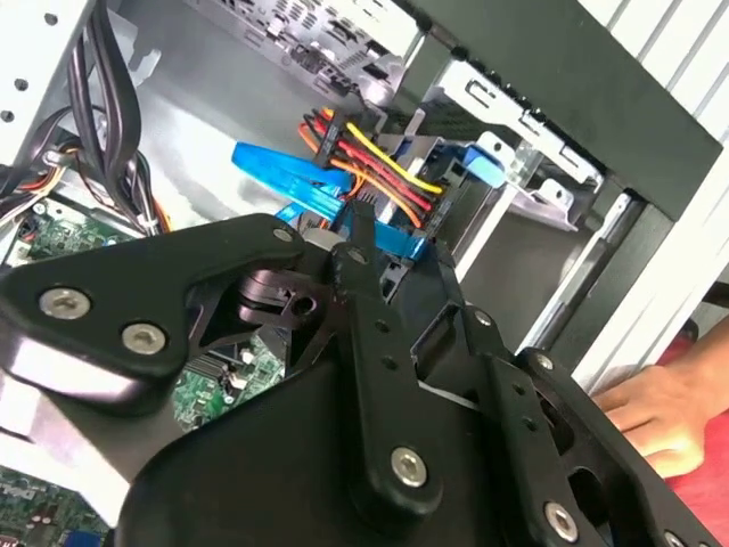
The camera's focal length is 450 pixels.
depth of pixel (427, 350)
128 mm.
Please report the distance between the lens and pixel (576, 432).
103 mm.
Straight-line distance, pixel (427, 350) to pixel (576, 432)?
42 mm.
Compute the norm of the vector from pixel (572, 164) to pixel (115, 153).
186 mm.
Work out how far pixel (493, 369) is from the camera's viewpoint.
98 mm.
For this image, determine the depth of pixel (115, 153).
188 mm.
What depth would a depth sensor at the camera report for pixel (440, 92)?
166 mm.
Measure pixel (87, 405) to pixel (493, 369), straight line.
76 mm.
